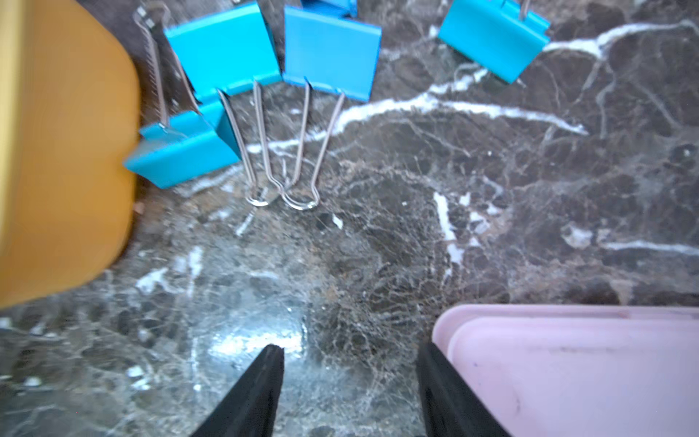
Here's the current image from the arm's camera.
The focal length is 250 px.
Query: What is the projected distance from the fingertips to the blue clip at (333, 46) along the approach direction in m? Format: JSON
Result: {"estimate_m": 0.092}
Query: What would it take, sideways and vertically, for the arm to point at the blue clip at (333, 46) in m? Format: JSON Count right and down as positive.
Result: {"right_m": -0.008, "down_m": -0.106}
